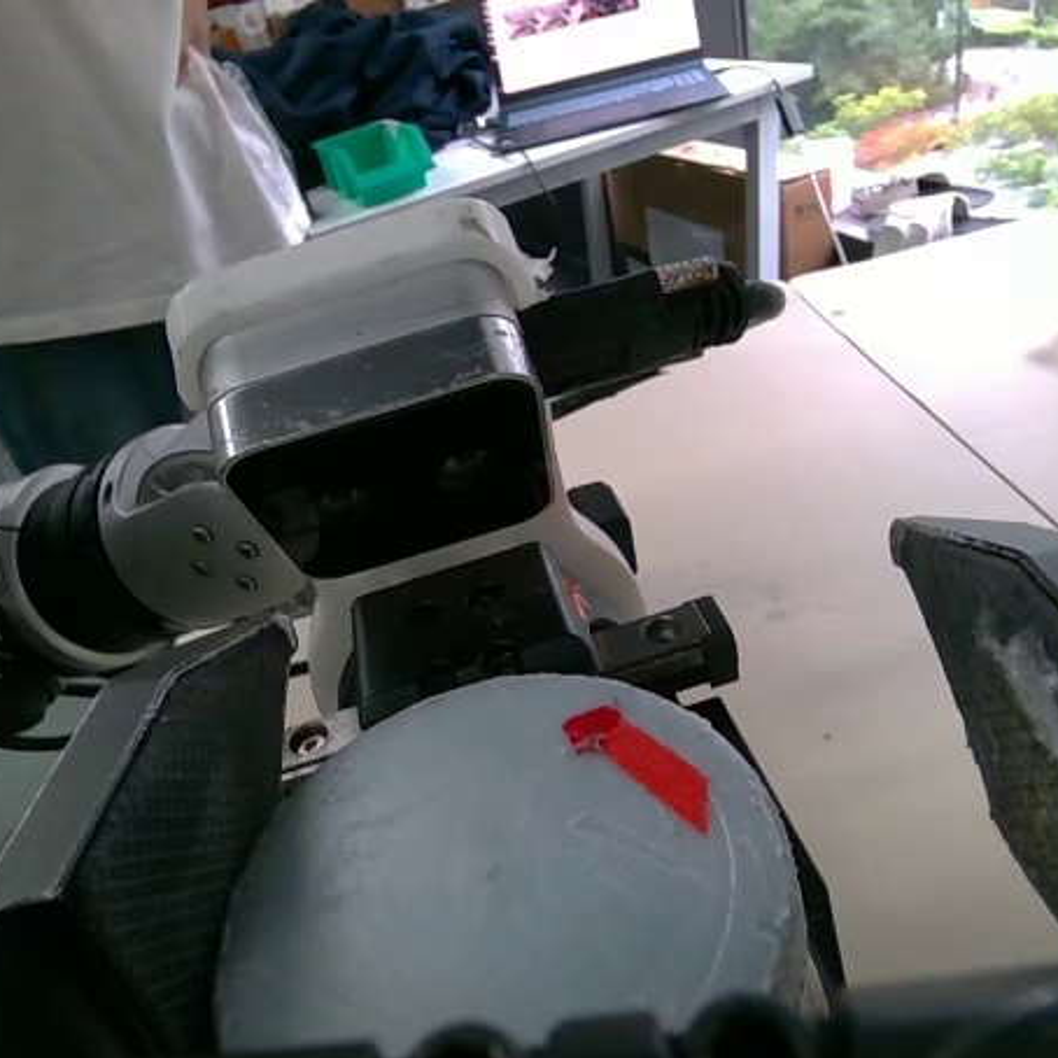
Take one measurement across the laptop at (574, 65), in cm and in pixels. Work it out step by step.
Actual size ≈ 30.5 cm
Endpoints: (498, 75), (699, 50)
Size in pixels = sqrt((699 - 498)^2 + (75 - 50)^2) = 203 px
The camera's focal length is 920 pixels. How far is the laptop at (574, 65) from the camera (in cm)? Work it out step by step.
Distance from the camera = focal length * actual size / size in pixels = 920 * 30.5 / 203 = 138.2 cm
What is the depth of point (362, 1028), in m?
0.070
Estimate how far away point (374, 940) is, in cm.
7.3
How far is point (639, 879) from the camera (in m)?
0.073
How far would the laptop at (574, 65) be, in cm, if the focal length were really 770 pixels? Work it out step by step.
Distance from the camera = focal length * actual size / size in pixels = 770 * 30.5 / 203 = 115.7 cm
